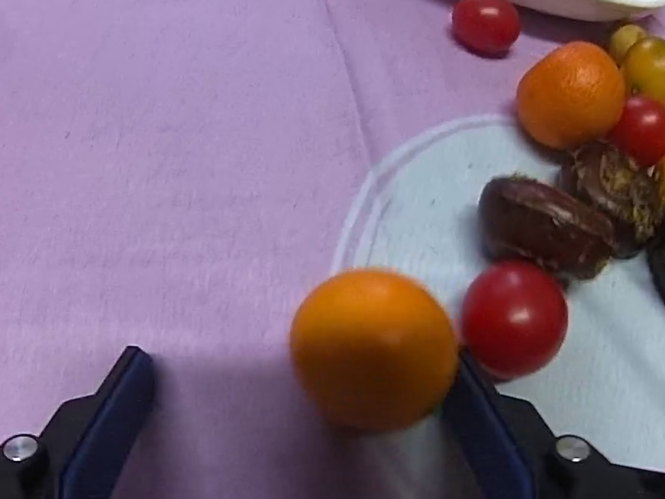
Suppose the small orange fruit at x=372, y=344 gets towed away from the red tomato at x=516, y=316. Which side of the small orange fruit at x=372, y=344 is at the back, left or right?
Right.

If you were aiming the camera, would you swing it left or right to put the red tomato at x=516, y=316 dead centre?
Right.

